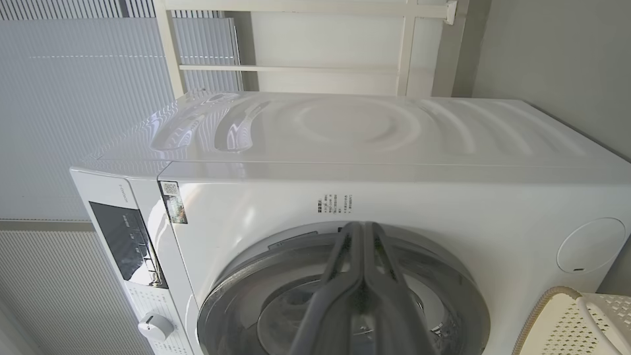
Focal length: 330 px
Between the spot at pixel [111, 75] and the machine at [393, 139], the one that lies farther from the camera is the spot at pixel [111, 75].
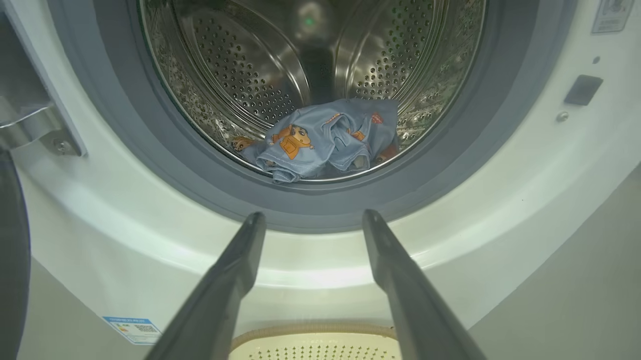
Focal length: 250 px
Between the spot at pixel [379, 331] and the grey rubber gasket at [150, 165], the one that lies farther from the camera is the spot at pixel [379, 331].
